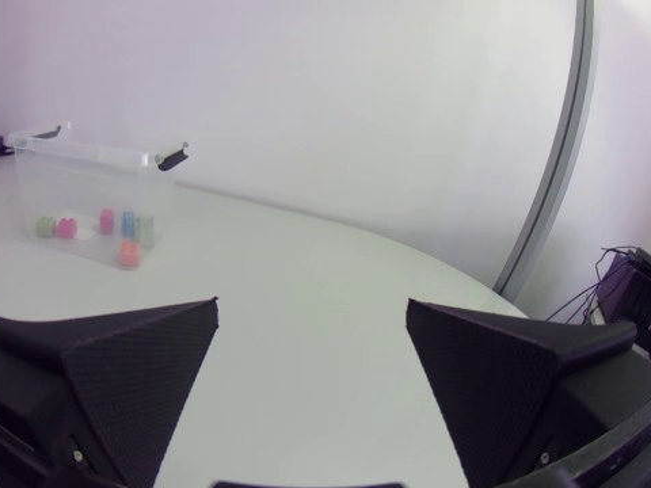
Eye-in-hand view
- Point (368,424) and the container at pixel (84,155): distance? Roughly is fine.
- ~0.45 m
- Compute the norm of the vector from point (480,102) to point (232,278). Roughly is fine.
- About 0.75 m, straight-line.
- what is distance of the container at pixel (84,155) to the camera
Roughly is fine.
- I'd say 0.28 m.
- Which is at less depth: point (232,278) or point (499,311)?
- It looks like point (232,278) is nearer.
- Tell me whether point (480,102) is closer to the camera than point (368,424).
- No.
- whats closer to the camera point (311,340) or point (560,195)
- It's point (311,340).
